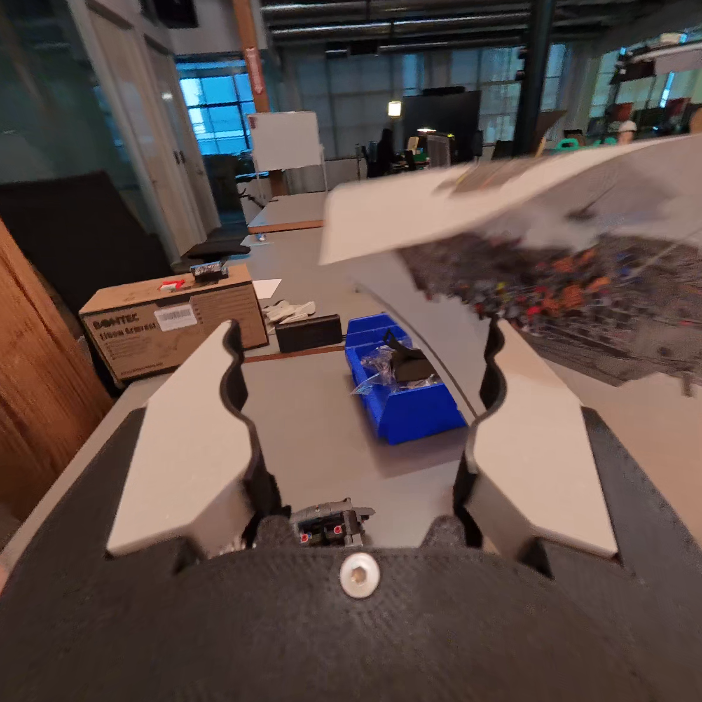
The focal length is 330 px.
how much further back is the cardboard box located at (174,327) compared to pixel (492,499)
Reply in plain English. 565 mm, approximately.
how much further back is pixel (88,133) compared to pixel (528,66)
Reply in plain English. 2624 mm, approximately.
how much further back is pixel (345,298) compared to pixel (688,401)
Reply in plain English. 766 mm, approximately.
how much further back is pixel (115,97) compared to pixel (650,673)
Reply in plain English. 3254 mm, approximately.
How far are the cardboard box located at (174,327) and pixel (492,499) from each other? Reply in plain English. Roughly 671 mm in a straight line.
